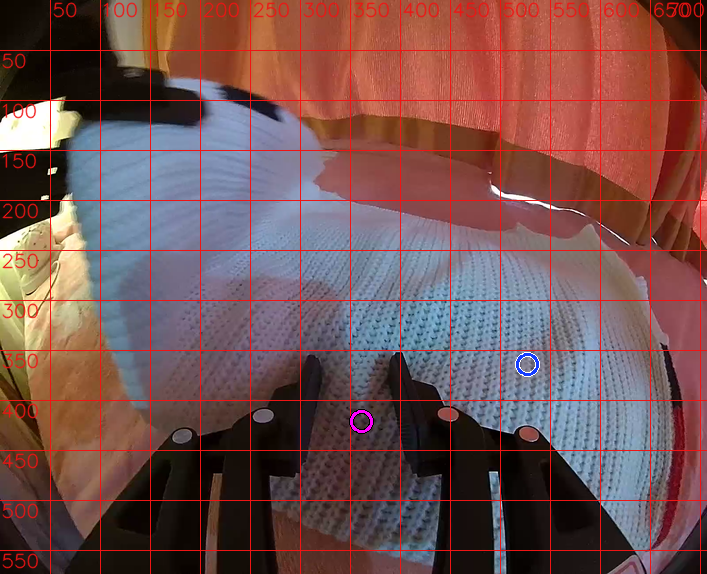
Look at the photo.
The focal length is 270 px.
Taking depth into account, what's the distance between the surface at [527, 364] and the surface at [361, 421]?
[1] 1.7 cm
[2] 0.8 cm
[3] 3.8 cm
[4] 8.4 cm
[4] 8.4 cm

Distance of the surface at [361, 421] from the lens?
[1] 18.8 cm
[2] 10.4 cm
[2] 10.4 cm

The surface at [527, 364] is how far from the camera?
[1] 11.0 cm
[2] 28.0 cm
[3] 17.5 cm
[1] 11.0 cm

